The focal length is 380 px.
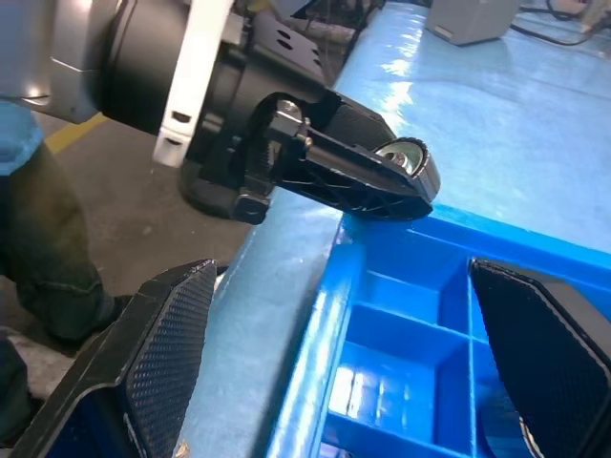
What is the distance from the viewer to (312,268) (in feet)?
0.748

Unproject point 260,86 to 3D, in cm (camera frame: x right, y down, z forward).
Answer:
(-1.3, -4.9, 12.8)

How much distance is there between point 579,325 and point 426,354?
0.124 m

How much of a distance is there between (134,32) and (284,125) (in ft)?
0.186

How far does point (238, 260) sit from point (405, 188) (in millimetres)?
120

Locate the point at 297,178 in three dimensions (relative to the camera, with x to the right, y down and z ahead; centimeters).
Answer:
(-0.1, -1.9, 13.9)

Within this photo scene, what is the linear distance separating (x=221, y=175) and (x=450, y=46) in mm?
497

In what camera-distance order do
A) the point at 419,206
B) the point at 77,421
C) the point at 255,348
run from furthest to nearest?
the point at 255,348
the point at 419,206
the point at 77,421

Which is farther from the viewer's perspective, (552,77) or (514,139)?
(552,77)

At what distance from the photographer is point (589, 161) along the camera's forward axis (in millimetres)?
361

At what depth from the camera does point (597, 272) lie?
0.572ft

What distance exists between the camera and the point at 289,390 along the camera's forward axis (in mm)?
129

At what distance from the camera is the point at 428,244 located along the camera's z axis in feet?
0.632

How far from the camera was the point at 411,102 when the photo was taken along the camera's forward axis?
1.293 ft

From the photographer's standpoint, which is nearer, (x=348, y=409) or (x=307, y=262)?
(x=348, y=409)

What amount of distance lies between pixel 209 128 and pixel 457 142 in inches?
11.28

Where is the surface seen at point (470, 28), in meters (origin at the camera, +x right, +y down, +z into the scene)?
(0.223, -0.264, 0.488)

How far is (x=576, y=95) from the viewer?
1.510ft

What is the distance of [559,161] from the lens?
0.353 m

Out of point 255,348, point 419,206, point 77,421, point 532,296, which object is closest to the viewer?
point 77,421

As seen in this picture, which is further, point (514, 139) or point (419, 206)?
point (514, 139)

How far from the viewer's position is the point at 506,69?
488mm

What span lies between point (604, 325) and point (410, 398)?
13.1 cm
